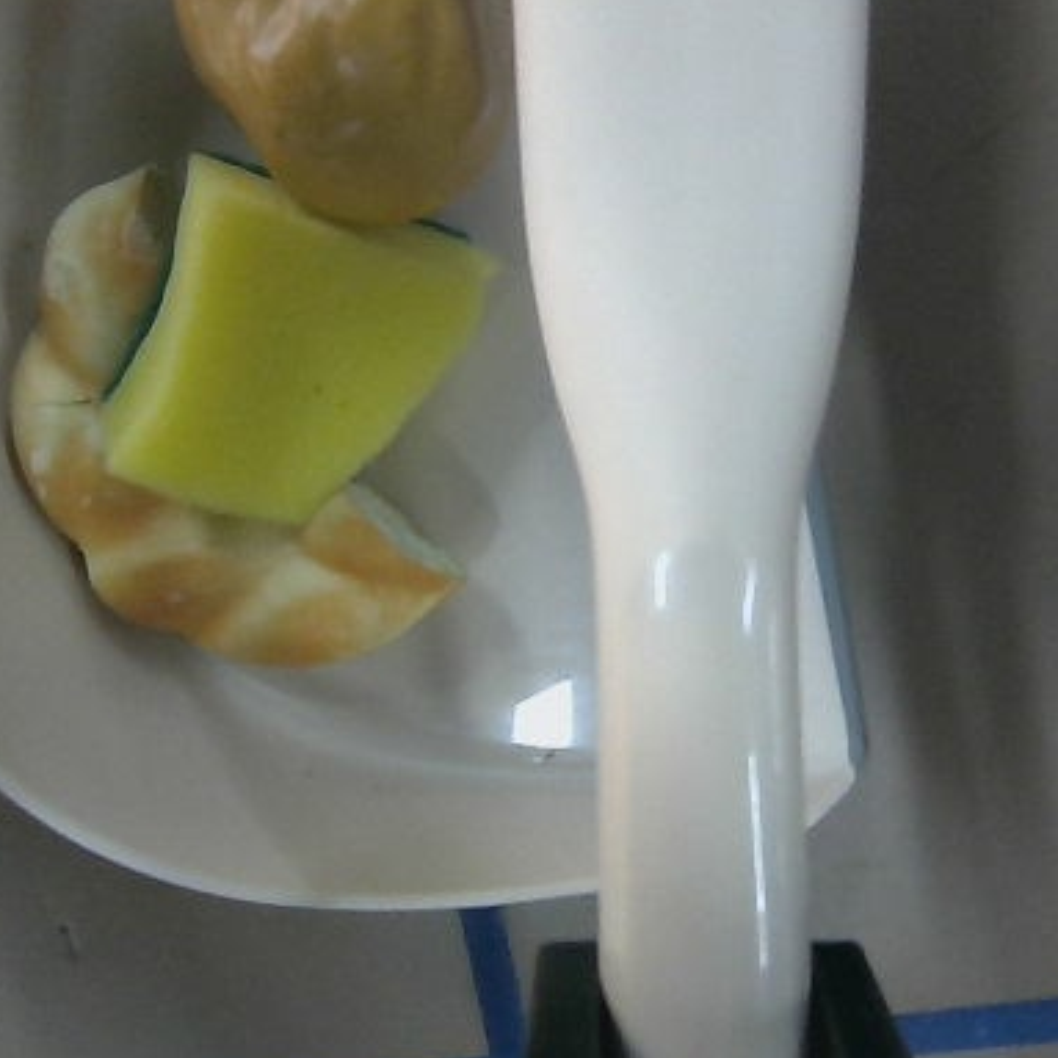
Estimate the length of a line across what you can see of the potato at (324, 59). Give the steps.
Actual span ≈ 4.9 cm
Opposite edges: (191, 59), (495, 59)
Span in pixels = 495 - 191 = 304 px
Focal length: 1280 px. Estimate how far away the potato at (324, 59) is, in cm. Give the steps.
Distance from the camera = focal length · actual span / span in pixels = 1280 · 4.9 / 304 = 20.6 cm
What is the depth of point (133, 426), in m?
0.23
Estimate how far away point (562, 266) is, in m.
0.15
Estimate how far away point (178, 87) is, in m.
0.25
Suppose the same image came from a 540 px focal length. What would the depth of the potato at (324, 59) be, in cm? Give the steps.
Distance from the camera = focal length · actual span / span in pixels = 540 · 4.9 / 304 = 8.7 cm
